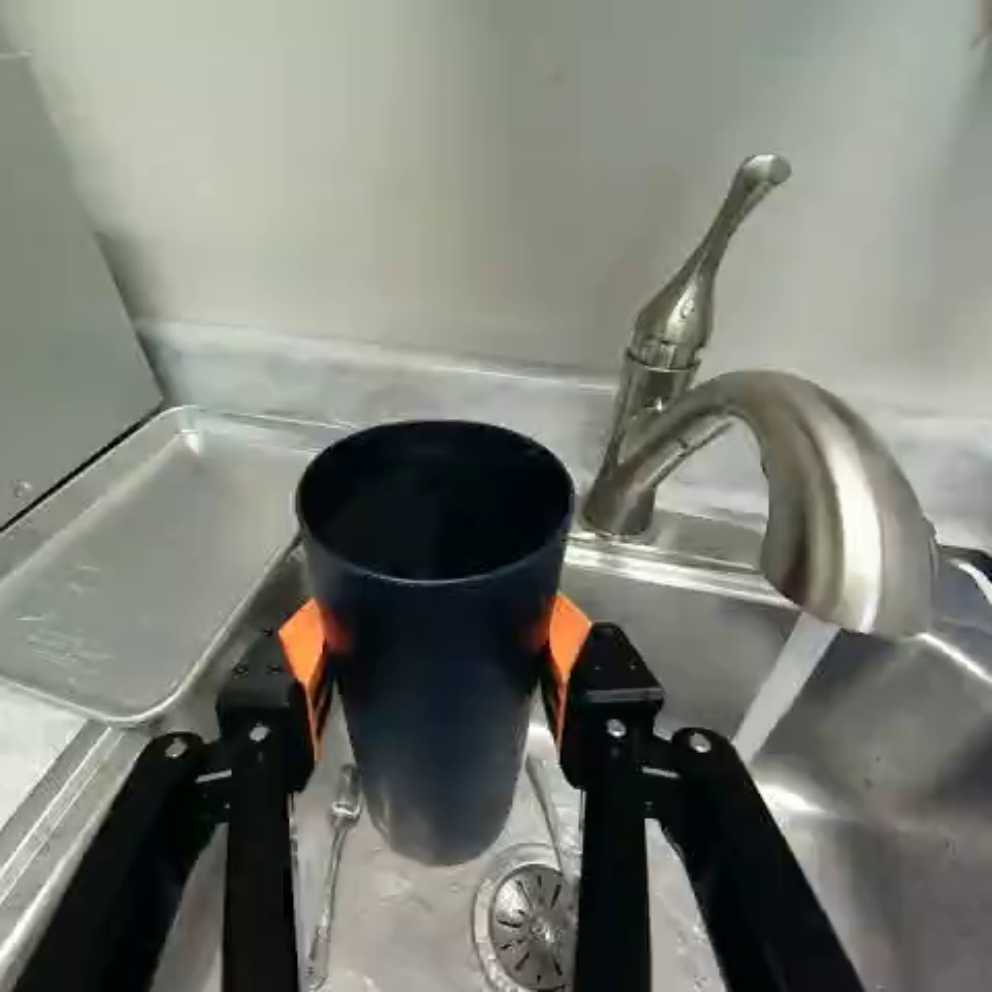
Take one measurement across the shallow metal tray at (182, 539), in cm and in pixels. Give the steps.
Actual size ≈ 31.9 cm
Endpoints: (7, 680), (315, 434)
Size in the image = √((315 − 7)² + (680 − 434)²) = 394 px
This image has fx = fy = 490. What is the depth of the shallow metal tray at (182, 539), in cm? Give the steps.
Depth = focal length × actual size ÷ size in the image = 490 × 31.9 ÷ 394 = 39.7 cm
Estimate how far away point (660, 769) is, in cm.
11.7
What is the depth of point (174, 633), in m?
0.360
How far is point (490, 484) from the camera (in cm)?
15.2
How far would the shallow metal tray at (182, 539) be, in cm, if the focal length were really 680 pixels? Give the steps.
Depth = focal length × actual size ÷ size in the image = 680 × 31.9 ÷ 394 = 55.1 cm
